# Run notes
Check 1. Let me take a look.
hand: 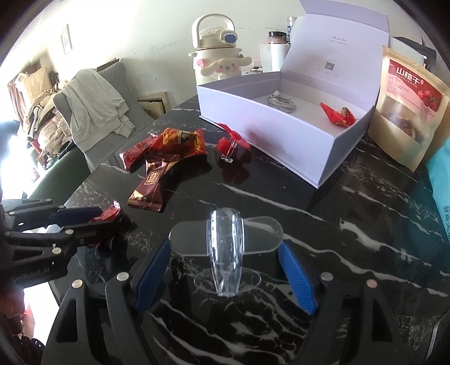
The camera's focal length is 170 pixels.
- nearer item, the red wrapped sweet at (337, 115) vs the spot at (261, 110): the spot at (261, 110)
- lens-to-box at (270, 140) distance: 178 mm
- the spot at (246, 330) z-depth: 86 mm
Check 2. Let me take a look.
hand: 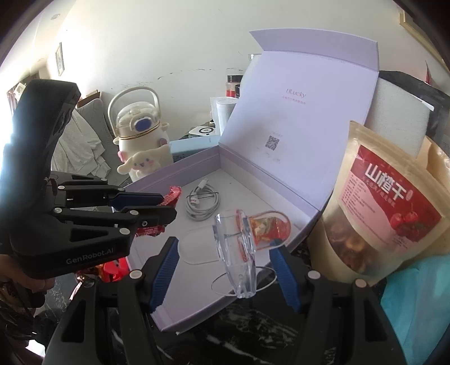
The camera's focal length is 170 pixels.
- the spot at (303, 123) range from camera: 206 mm
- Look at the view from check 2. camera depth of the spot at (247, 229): 108 mm
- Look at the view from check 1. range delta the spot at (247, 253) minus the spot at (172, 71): -537 mm
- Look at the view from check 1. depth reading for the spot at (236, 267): 102 mm
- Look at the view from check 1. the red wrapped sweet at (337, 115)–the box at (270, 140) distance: 146 mm
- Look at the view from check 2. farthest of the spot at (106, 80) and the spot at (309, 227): the spot at (106, 80)
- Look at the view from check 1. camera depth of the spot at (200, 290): 108 mm
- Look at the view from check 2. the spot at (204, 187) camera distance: 304 mm
